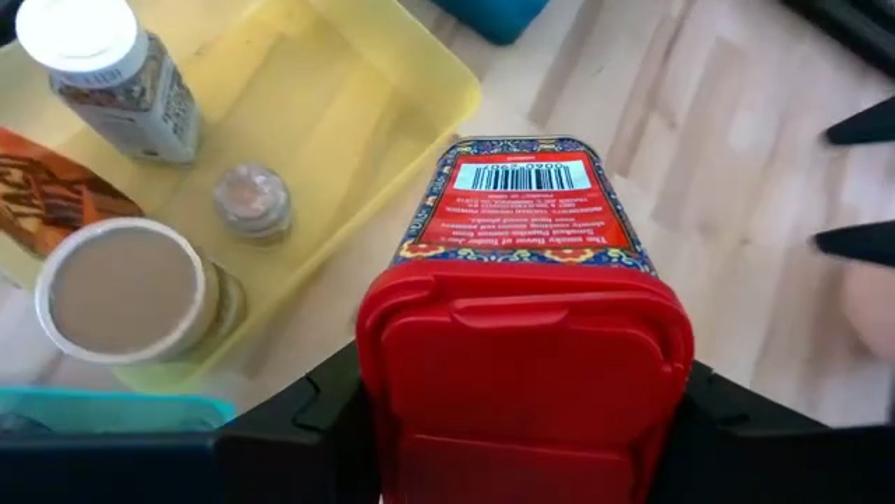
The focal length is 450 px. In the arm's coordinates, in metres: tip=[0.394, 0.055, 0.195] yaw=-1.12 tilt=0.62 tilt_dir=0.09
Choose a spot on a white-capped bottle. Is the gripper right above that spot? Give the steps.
White-capped bottle: pixel (119, 76)
Going straight down, the gripper lands at: (493, 335)
Error right in the image ~ -0.140 m
Error up in the image ~ 0.120 m
Image right, in the arm's axes = (cos(yaw), sin(yaw)) = (cos(-1.12), sin(-1.12)) = (0.436, -0.900)
Image up, in the arm's axes = (-sin(yaw), cos(yaw)) = (0.900, 0.436)
Move = error right * image right + error up * image up = -0.140 * (0.436, -0.900) + 0.120 * (0.900, 0.436) = (0.047, 0.178) m
Target = tip + move = (0.394, 0.055) + (0.047, 0.178) = (0.441, 0.233) m
Distance to move = sqrt(0.047**2 + 0.178**2) = 0.184 m
Lined up (within 0.02 m)? 0.184 >= 0.02, so no
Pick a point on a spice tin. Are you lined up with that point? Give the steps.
Spice tin: pixel (525, 238)
Going straight down, the gripper lands at: (493, 335)
Error right in the image ~ -0.010 m (measured in the arm's xy plane; from this camera angle, the point appears right of the landing spot)
Error up in the image ~ 0.012 m
Image right, in the arm's axes = (cos(yaw), sin(yaw)) = (cos(-1.12), sin(-1.12)) = (0.436, -0.900)
Image up, in the arm's axes = (-sin(yaw), cos(yaw)) = (0.900, 0.436)
Move = error right * image right + error up * image up = -0.010 * (0.436, -0.900) + 0.012 * (0.900, 0.436) = (0.006, 0.014) m
Target = tip + move = (0.394, 0.055) + (0.006, 0.014) = (0.400, 0.069) m
Distance to move = sqrt(0.006**2 + 0.014**2) = 0.015 m
Lined up (within 0.02 m)? 0.015 < 0.02, so yes
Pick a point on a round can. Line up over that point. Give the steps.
Round can: pixel (127, 296)
Going straight down, the gripper lands at: (493, 335)
Error right in the image ~ -0.120 m
Error up in the image ~ 0.019 m
Image right, in the arm's axes = (cos(yaw), sin(yaw)) = (cos(-1.12), sin(-1.12)) = (0.436, -0.900)
Image up, in the arm's axes = (-sin(yaw), cos(yaw)) = (0.900, 0.436)
Move = error right * image right + error up * image up = -0.120 * (0.436, -0.900) + 0.019 * (0.900, 0.436) = (-0.035, 0.116) m
Target = tip + move = (0.394, 0.055) + (-0.035, 0.116) = (0.359, 0.171) m
Distance to move = sqrt((-0.035)**2 + 0.116**2) = 0.121 m
Lined up to begin with (within 0.02 m)? 0.121 >= 0.02, so no
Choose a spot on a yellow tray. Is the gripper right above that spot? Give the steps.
Yellow tray: pixel (357, 98)
Going straight down, the gripper lands at: (493, 335)
Error right in the image ~ -0.032 m
Error up in the image ~ 0.183 m
Image right, in the arm's axes = (cos(yaw), sin(yaw)) = (cos(-1.12), sin(-1.12)) = (0.436, -0.900)
Image up, in the arm's axes = (-sin(yaw), cos(yaw)) = (0.900, 0.436)
Move = error right * image right + error up * image up = -0.032 * (0.436, -0.900) + 0.183 * (0.900, 0.436) = (0.151, 0.109) m
Target = tip + move = (0.394, 0.055) + (0.151, 0.109) = (0.545, 0.164) m
Distance to move = sqrt(0.151**2 + 0.109**2) = 0.186 m
Lined up (within 0.02 m)? 0.186 >= 0.02, so no
